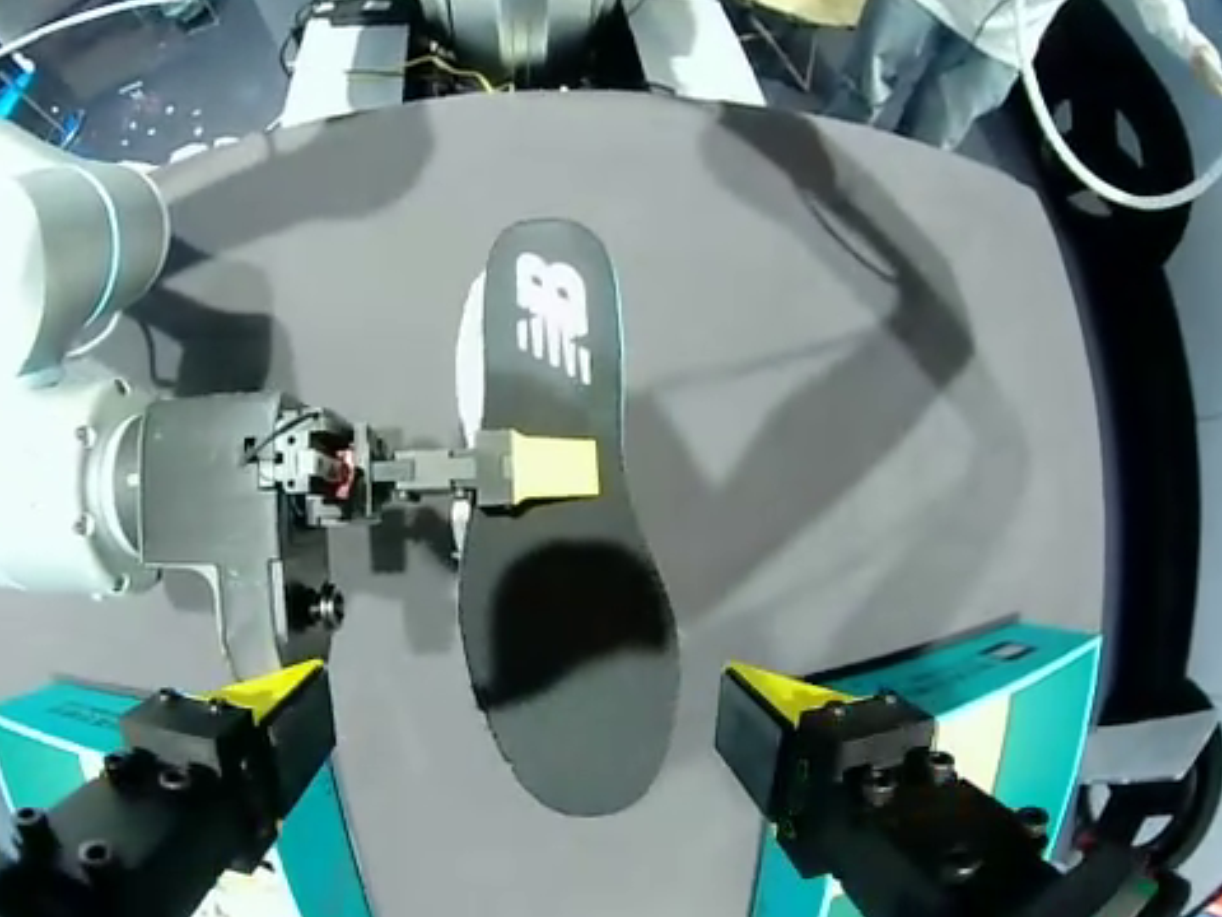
> how wide is the insole, more than 30 mm?
yes
> depth from camera for the insole
about 211 mm
